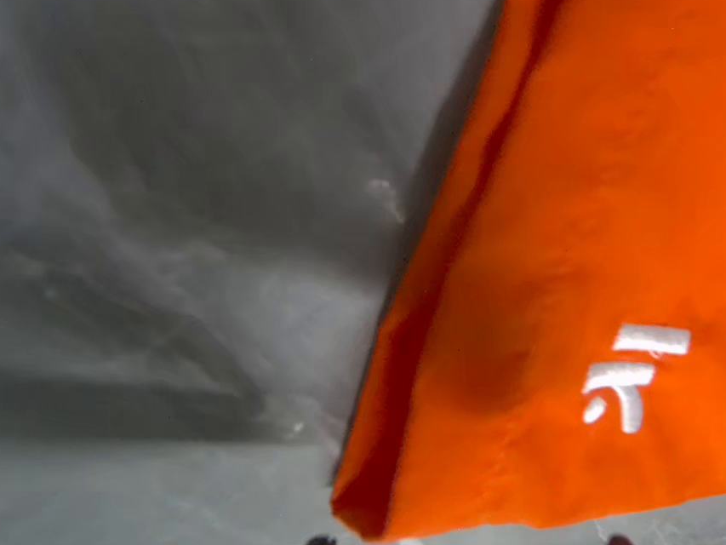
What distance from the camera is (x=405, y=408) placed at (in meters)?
0.11

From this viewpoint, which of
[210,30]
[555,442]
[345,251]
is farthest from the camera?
[555,442]

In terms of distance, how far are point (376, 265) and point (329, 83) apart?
30mm

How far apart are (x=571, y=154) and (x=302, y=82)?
0.04 metres

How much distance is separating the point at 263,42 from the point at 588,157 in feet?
0.17

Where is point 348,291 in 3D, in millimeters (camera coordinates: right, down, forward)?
(-2, 3, 97)

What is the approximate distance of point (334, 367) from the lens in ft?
0.35

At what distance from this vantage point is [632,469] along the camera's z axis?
5.36 inches

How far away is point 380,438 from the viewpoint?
11.2cm

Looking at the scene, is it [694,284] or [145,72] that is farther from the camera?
[694,284]

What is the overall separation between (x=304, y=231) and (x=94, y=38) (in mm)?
34

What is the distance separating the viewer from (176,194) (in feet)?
0.27

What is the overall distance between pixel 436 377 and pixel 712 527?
0.560ft

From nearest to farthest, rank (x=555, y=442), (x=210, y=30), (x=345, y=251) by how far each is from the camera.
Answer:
(x=210, y=30) < (x=345, y=251) < (x=555, y=442)

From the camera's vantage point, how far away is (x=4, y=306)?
8.5cm

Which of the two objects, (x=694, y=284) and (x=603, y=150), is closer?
(x=603, y=150)

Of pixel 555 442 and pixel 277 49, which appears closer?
pixel 277 49

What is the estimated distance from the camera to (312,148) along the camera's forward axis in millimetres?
81

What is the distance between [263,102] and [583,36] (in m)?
0.04

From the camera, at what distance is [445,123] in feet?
0.27

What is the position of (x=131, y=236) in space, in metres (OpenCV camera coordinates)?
(-0.030, -0.005, 0.083)

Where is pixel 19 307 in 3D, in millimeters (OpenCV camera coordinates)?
(-44, 4, 85)

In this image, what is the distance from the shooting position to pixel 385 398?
0.352 ft
